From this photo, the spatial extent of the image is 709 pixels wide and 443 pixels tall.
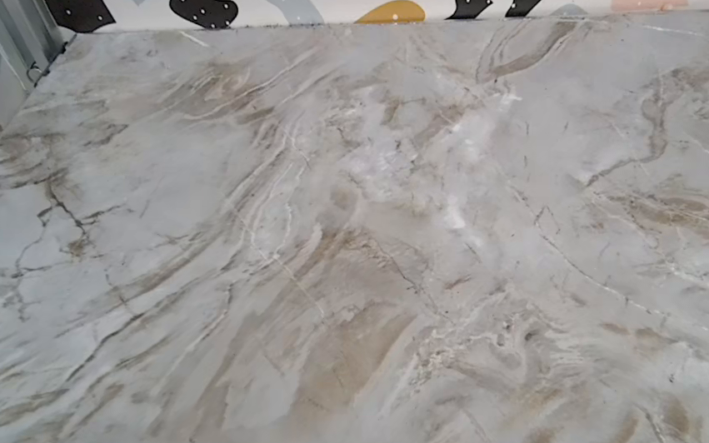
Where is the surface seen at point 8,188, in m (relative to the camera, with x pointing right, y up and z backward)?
(-0.179, 0.012, -0.321)

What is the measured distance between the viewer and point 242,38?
0.412 m

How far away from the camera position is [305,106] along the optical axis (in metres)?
0.347

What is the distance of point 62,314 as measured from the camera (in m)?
0.250

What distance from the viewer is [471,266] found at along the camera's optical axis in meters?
0.240

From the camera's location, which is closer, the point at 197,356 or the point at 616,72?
the point at 197,356

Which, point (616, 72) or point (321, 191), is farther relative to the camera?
point (616, 72)

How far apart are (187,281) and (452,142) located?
0.150 meters

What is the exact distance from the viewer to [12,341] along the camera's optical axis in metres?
0.243

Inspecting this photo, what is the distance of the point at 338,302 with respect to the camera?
0.771ft

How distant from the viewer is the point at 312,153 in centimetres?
31.2

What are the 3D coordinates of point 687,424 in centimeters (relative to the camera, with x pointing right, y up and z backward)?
(11.6, -6.5, -17.6)

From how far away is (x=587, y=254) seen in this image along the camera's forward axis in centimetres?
23.7

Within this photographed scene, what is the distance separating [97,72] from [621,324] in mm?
353

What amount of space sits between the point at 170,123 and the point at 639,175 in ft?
0.846

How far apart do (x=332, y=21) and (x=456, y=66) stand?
134 millimetres

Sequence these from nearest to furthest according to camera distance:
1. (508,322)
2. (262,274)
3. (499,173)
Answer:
(508,322) → (262,274) → (499,173)

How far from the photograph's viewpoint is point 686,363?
19.3 centimetres

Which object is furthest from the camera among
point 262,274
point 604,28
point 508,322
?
point 604,28

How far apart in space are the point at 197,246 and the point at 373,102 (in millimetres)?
132

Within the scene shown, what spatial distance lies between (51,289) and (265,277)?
9.6 cm

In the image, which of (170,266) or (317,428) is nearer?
(317,428)

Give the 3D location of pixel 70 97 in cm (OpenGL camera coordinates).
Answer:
(-17.3, 6.7, -38.3)
